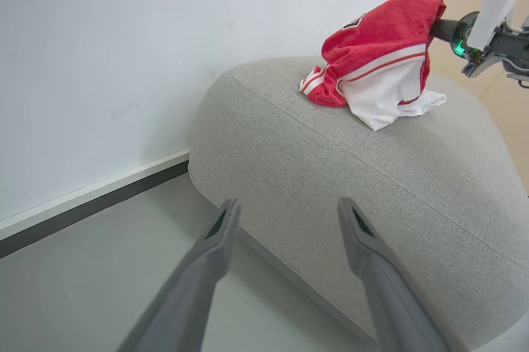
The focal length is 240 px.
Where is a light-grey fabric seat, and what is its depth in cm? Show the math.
Pixel: (371, 186)
Edges: (236, 66), (526, 310)
Span in pixels = sqrt((526 - 236)^2 + (310 - 66)^2) = 379 px
Physical span: about 50.5 cm
Depth = focal length * physical span / span in pixels = 240 * 50.5 / 379 = 32.0 cm
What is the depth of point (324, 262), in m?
0.352
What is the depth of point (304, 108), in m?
0.334
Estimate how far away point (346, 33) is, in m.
0.334
